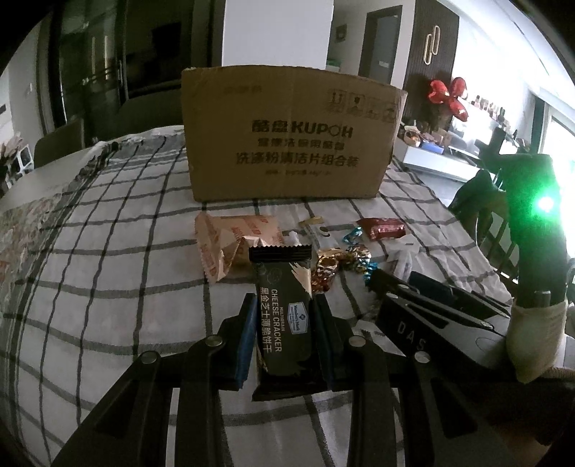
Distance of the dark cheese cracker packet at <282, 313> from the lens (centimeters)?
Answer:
11.4 cm
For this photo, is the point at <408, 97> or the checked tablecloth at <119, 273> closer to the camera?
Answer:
The checked tablecloth at <119, 273>
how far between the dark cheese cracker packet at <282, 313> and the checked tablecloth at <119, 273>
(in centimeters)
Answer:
16.3 cm
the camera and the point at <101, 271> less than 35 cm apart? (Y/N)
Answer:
Y
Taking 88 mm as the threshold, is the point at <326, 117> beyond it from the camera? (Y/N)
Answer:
Y
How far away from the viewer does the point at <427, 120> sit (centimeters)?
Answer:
186.4 cm
